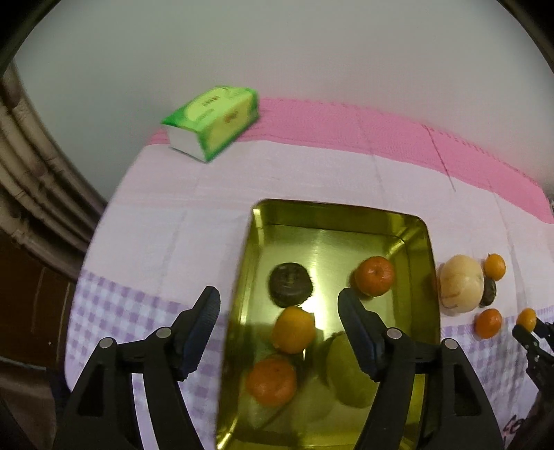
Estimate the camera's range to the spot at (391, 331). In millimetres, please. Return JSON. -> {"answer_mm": 72}
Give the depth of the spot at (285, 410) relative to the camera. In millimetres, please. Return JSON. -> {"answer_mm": 147}
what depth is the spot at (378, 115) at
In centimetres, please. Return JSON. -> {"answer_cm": 34.2}
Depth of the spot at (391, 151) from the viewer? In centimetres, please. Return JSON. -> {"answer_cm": 29.4}
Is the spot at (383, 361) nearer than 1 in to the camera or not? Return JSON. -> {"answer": false}
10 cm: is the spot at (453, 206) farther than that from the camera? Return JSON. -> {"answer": true}
